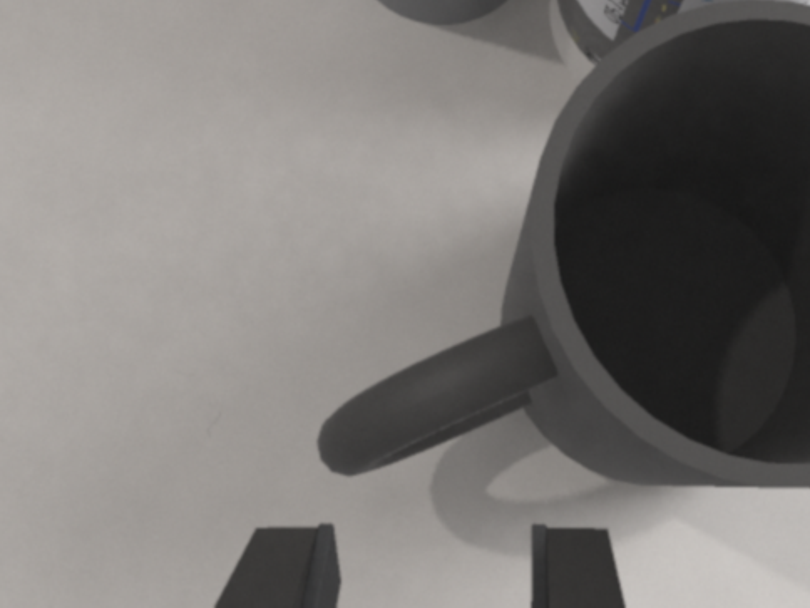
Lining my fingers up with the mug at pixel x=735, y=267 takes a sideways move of 2.1 in right.
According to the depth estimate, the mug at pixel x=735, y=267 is 9.2 in from the camera.
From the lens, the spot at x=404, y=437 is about 5.8 in away.
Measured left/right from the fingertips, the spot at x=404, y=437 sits 0.3 in left.
